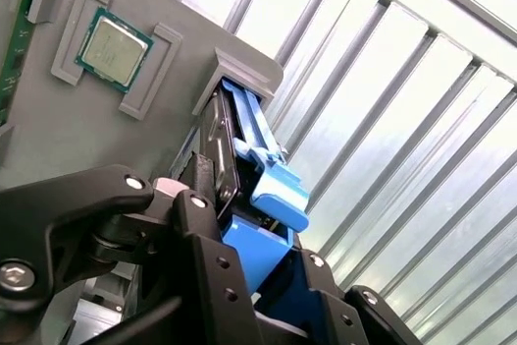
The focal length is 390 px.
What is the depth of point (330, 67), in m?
0.264
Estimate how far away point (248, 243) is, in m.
0.122
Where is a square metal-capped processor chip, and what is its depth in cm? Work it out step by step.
Location: (114, 50)
Edges: (86, 34), (140, 66)
Apparent span = sqrt((140 - 86)**2 + (66 - 34)**2) = 63 px
Actual span ~ 3.7 cm
Depth = focal length * actual span / apparent span = 390 * 3.7 / 63 = 22.9 cm
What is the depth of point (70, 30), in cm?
23.6
